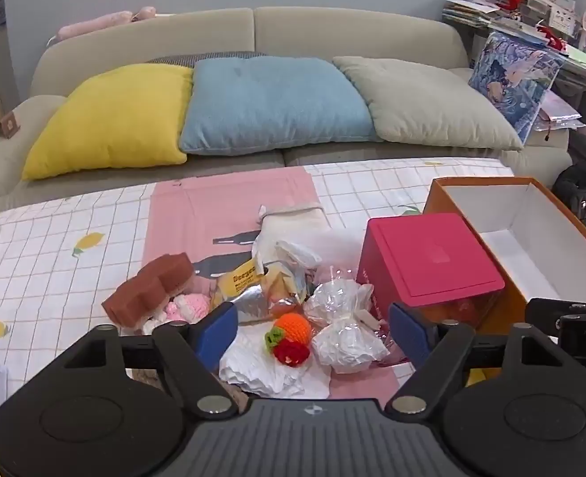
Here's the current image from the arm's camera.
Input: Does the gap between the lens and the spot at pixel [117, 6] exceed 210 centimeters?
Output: no
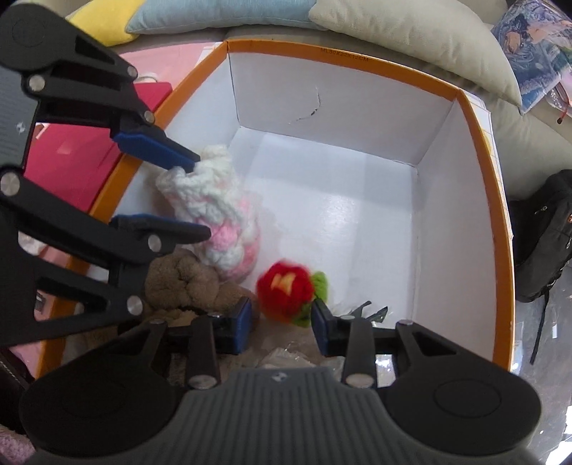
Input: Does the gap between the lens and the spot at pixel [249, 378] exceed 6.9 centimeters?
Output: no
